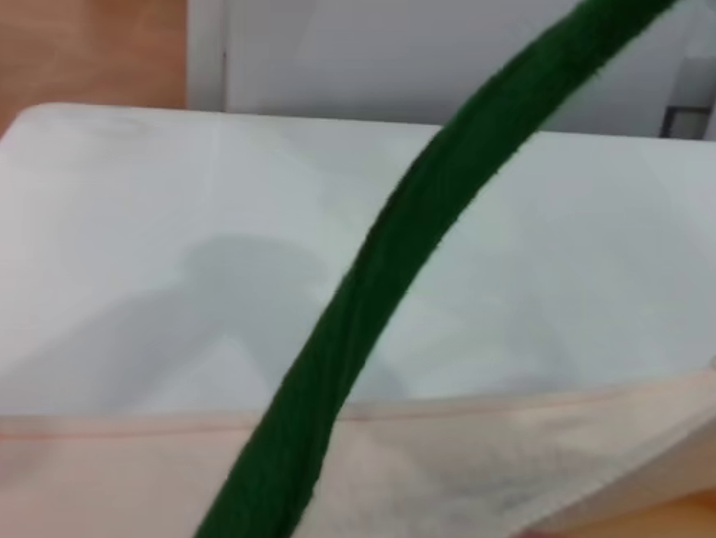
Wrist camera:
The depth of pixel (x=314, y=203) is 0.56 m.
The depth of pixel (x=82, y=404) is 0.38 m.
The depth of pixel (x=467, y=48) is 0.70 m.
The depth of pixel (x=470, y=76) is 0.72 m.
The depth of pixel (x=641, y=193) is 0.62 m.
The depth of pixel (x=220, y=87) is 0.72 m.
